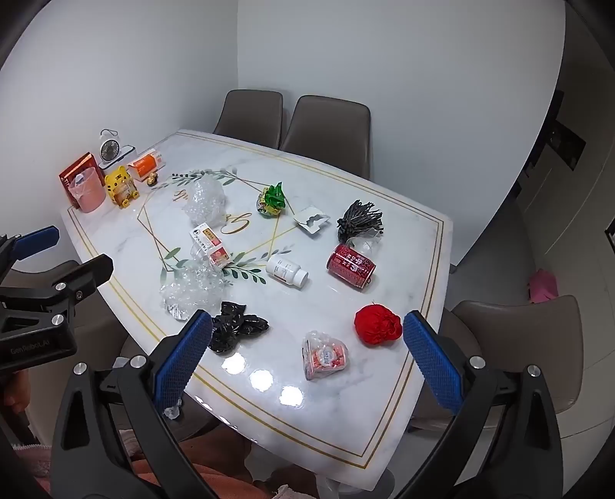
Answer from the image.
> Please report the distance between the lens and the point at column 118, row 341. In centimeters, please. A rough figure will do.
About 58cm.
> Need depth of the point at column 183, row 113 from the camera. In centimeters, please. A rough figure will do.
About 101cm.
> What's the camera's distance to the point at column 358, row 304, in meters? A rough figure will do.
About 0.48m.
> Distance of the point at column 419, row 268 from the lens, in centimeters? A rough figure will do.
About 55cm.
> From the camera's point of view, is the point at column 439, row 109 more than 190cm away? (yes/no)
No.
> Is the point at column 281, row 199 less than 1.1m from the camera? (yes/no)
Yes.
